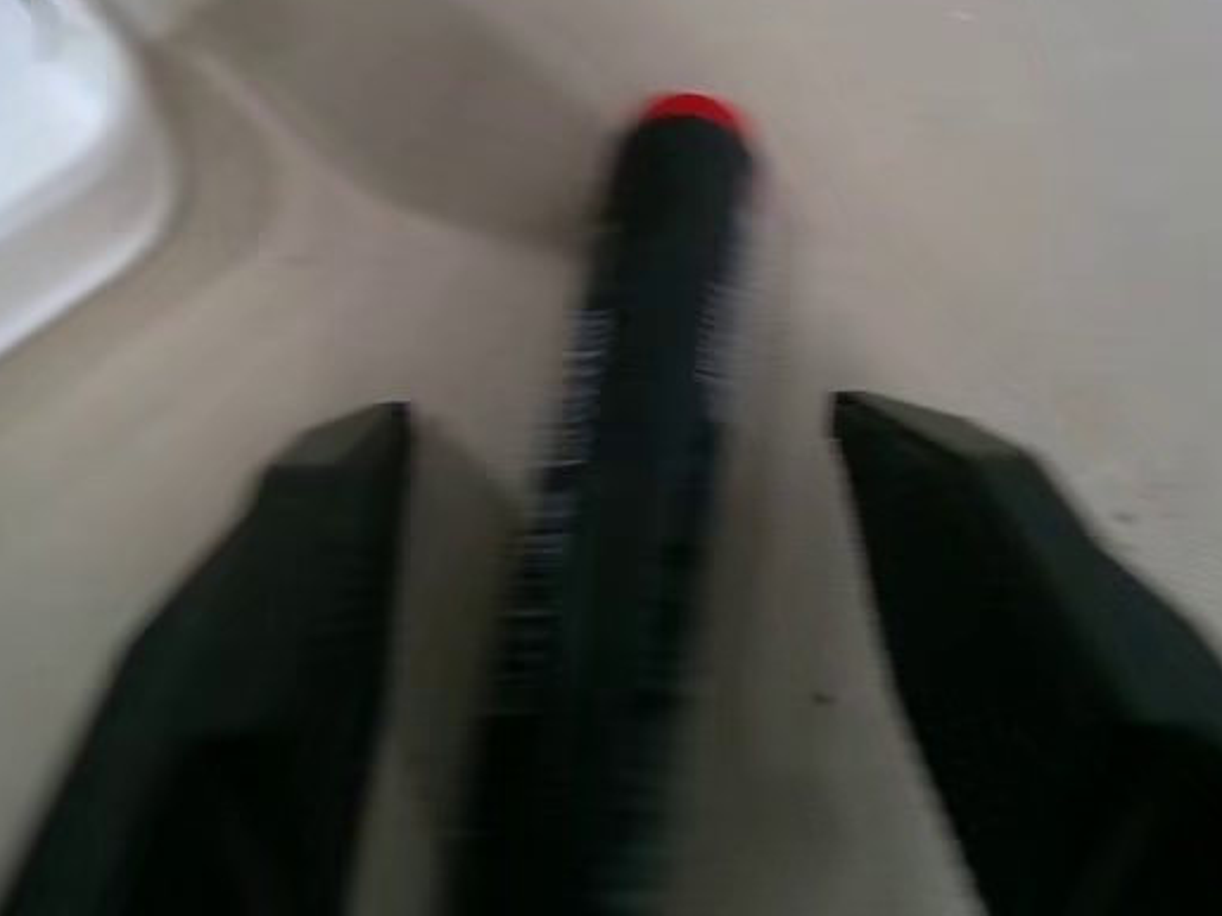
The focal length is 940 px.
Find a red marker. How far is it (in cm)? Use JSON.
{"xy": [632, 397], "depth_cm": 9.3}
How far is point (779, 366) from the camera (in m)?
0.107
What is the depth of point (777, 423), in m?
0.104
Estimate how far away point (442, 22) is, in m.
0.126
